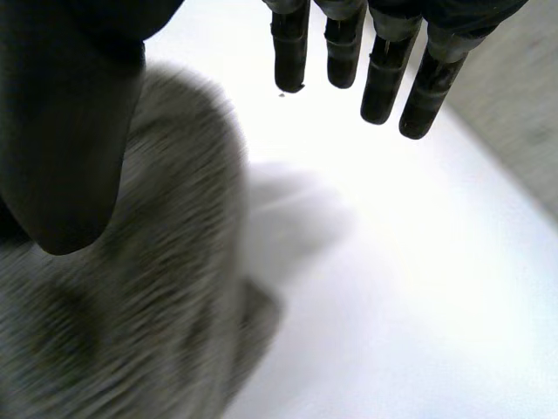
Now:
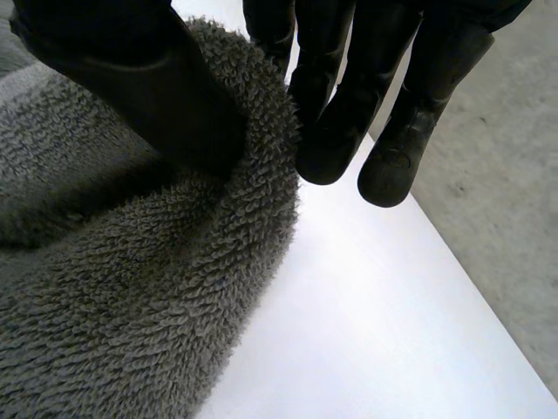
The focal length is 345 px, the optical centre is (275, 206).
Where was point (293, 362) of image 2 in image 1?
[382, 328]
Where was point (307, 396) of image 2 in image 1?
[401, 362]
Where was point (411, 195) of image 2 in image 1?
[482, 147]
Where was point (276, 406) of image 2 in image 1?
[371, 372]
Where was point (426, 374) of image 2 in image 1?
[528, 335]
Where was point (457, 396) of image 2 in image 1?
out of view
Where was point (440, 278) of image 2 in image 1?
[528, 232]
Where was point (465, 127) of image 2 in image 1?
[545, 61]
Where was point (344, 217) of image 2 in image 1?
[414, 176]
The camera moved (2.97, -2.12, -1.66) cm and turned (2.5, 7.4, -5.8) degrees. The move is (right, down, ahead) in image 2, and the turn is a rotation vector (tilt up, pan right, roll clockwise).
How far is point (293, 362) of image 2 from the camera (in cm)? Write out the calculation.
Same point in image 1: (382, 328)
Lens distortion: small
Corrected for the turn = (382, 328) rotated by (-2.5, -7.4, 5.8) degrees = (323, 349)
Disparity in x = 323 - 293 = 30 px
Pixels from centre = 323 - 275 = 48 px
Depth = (focal length * move right - pixels from centre * move ahead) / disparity = (345 * 2.97 - 48 * (-1.66)) / 30 = (1024.65 - (-79.68)) / 30 = 1104.33 / 30 = 36.8 cm
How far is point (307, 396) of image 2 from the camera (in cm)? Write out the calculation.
Same point in image 1: (401, 362)
Lens distortion: small
Corrected for the turn = (401, 362) rotated by (-2.5, -7.4, 5.8) degrees = (338, 384)
Disparity in x = 338 - 307 = 31 px
Pixels from centre = 338 - 275 = 63 px
Depth = (focal length * move right - pixels from centre * move ahead) / disparity = (345 * 2.97 - 63 * (-1.66)) / 31 = (1024.65 - (-104.58)) / 31 = 1129.23 / 31 = 36.4 cm
